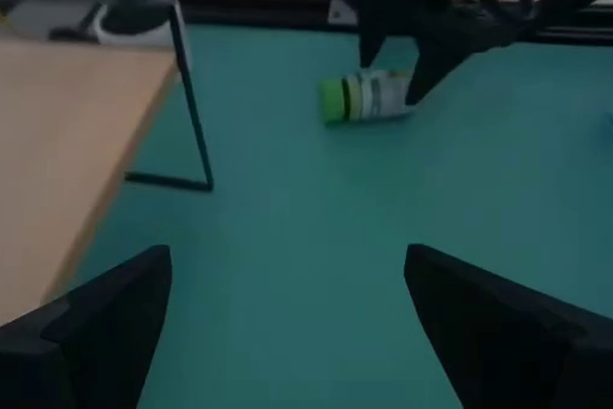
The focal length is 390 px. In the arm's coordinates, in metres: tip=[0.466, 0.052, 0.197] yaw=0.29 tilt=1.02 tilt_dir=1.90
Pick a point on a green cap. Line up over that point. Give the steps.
Green cap: pixel (332, 96)
Where the gripper would land: (291, 405)
Error right in the image ≈ 0.056 m
Error up in the image ≈ 0.262 m
Image right, in the arm's axes = (cos(yaw), sin(yaw)) = (cos(0.29), sin(0.29)) = (0.958, 0.286)
Image up, in the arm's axes = (-sin(yaw), cos(yaw)) = (-0.286, 0.958)
Move = error right × image right + error up × image up = 0.056 × (0.958, 0.286) + 0.262 × (-0.286, 0.958) = (-0.021, 0.267) m
Target = tip + move = (0.466, 0.052) + (-0.021, 0.267) = (0.445, 0.319) m
Distance to move = √((-0.021)² + 0.267²) = 0.268 m
Lined up to begin with (within 0.02 m)? 0.268 ≥ 0.02, so no
